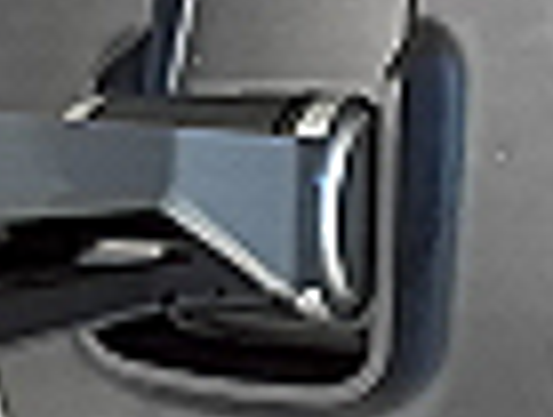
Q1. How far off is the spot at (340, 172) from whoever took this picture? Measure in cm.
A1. 35.2 cm

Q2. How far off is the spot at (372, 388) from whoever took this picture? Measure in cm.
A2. 39.0 cm

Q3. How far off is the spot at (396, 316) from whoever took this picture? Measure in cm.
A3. 40.1 cm

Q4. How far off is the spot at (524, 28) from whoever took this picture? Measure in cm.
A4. 38.8 cm

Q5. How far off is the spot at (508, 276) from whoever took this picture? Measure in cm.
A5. 37.9 cm

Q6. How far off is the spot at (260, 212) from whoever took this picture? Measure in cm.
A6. 33.0 cm

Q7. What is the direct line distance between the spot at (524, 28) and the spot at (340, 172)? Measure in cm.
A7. 14.1 cm

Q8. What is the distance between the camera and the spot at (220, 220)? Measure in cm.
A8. 31.5 cm

